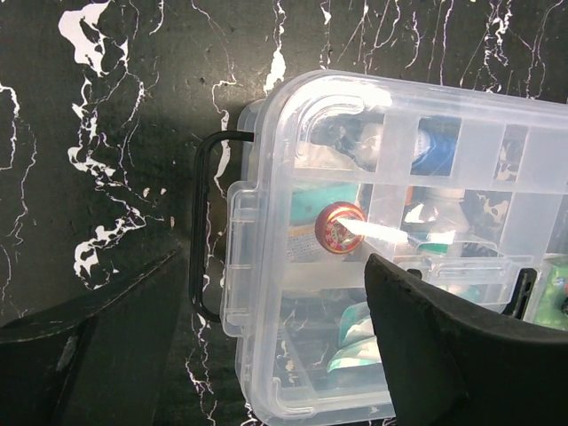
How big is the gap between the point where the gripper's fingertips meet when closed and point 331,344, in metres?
0.060

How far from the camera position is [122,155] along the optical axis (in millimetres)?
240

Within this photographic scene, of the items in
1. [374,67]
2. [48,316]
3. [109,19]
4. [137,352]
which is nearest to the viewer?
[48,316]

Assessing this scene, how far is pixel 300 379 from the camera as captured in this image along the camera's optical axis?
0.173 metres

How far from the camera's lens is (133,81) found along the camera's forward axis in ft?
0.753

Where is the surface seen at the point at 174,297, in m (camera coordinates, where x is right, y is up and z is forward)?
(-0.040, -0.032, 0.134)

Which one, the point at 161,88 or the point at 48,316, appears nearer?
the point at 48,316

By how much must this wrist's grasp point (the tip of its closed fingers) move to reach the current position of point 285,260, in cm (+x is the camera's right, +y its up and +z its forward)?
(0.5, -0.1, 0.4)

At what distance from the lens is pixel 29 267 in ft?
0.803

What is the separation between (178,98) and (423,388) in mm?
223

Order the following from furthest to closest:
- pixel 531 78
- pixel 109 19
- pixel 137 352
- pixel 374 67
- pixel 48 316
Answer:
pixel 531 78, pixel 374 67, pixel 109 19, pixel 137 352, pixel 48 316

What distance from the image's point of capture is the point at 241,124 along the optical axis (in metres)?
0.253

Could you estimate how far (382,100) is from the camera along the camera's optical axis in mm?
137

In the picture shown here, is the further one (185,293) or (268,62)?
(185,293)

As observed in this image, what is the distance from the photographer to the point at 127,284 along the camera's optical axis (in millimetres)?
103

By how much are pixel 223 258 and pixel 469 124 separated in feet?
0.637

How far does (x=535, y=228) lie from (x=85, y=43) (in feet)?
0.925

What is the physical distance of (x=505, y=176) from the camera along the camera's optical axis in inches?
6.48

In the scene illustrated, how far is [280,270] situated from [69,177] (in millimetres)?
173

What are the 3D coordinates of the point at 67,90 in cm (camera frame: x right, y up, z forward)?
(-13.6, 8.0, 22.2)

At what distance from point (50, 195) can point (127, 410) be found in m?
0.195

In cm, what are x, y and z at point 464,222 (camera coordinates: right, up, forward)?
(9.0, -0.3, 16.6)

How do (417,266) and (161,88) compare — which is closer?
(417,266)

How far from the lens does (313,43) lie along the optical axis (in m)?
0.250

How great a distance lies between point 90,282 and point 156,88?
0.150 meters

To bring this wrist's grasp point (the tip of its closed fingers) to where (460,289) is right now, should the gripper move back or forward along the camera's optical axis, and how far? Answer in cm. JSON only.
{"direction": "forward", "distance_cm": 2.2}

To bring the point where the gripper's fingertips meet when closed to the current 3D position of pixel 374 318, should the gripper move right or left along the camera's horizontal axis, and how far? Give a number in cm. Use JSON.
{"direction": "right", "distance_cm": 3.9}
